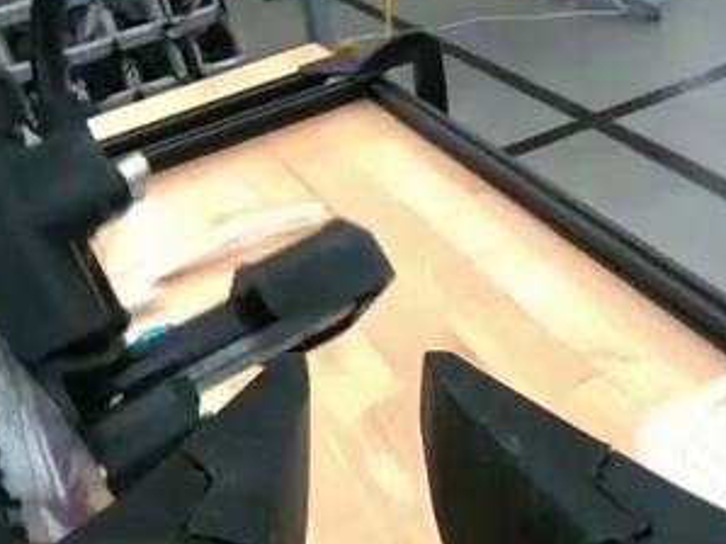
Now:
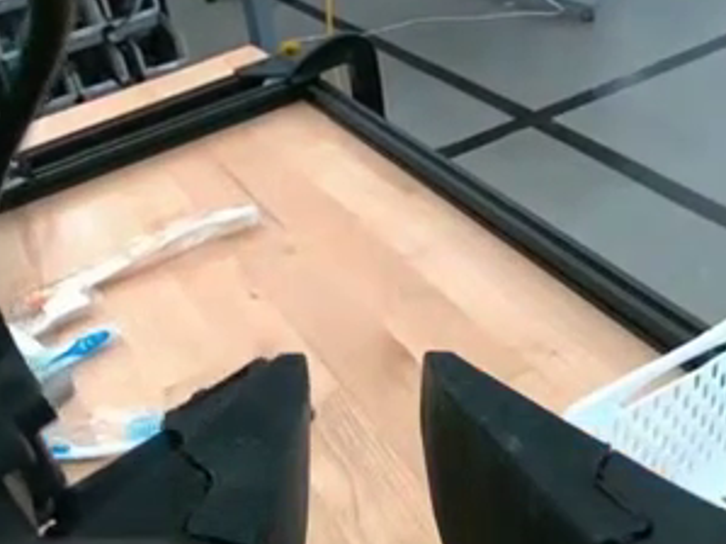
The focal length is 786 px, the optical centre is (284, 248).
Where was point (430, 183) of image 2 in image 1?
[498, 184]
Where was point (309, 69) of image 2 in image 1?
[373, 67]
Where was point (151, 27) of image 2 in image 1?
[210, 24]
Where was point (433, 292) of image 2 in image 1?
[500, 294]
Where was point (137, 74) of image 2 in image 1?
[195, 71]
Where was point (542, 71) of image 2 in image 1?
[605, 72]
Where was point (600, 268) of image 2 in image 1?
[675, 274]
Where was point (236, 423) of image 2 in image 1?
on the gripper
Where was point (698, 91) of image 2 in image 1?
out of view
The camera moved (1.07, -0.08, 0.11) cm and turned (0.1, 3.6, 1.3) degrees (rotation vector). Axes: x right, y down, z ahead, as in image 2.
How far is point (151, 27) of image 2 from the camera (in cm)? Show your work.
Match in image 1: (210, 24)
Lens distortion: small
With the camera's turn undone = (210, 24) rotated by (-0.1, -3.6, -1.3) degrees = (155, 26)
Parallax in x = 155 − 151 = 4 px, too small to triangulate
Estimated depth ≈ 235.5 cm
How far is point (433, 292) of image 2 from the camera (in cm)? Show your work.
Match in image 1: (500, 294)
Lens distortion: small
With the camera's turn undone = (500, 294) rotated by (-0.1, -3.6, -1.3) degrees = (449, 290)
Parallax in x = 449 − 433 = 16 px
Pixels from centre = 449 − 284 = 165 px
Depth = (focal length × move right − pixels from centre × move ahead) / parallax = (786 × 1.07 − 165 × 0.11) / 16 = (841.02 − 18.15) / 16 = 822.87 / 16 = 51.4 cm
